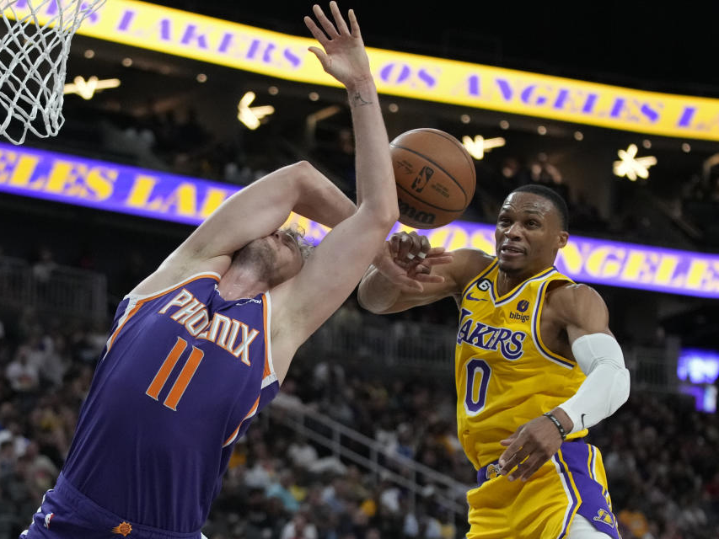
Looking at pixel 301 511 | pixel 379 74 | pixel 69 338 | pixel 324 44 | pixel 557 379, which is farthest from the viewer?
pixel 379 74

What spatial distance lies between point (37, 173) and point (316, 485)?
736 cm

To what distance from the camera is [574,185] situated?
82.7 feet

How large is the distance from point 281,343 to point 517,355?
158 centimetres

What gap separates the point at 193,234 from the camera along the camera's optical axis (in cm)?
341

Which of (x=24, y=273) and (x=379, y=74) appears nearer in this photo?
(x=24, y=273)

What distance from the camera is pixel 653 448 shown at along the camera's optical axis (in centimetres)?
1732

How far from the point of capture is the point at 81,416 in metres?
3.12

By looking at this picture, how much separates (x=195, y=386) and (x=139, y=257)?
54.2 feet

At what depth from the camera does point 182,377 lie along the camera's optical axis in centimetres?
302

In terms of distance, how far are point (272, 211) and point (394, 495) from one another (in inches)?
370

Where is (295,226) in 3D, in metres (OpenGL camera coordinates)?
(-0.23, 0.16, -3.73)

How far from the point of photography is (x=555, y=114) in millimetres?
21679

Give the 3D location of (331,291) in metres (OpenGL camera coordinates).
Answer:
(-0.09, -0.07, -3.33)

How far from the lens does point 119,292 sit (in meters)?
18.0

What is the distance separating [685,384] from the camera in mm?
20986

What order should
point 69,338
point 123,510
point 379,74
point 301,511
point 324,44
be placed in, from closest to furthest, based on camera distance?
point 123,510, point 324,44, point 301,511, point 69,338, point 379,74

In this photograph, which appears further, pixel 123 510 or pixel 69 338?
pixel 69 338

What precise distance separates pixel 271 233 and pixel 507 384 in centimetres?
157

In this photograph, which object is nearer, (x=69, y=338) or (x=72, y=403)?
(x=72, y=403)

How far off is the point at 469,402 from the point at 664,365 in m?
17.0

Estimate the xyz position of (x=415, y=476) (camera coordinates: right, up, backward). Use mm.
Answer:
(736, -2695, -13420)

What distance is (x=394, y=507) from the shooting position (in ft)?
39.9
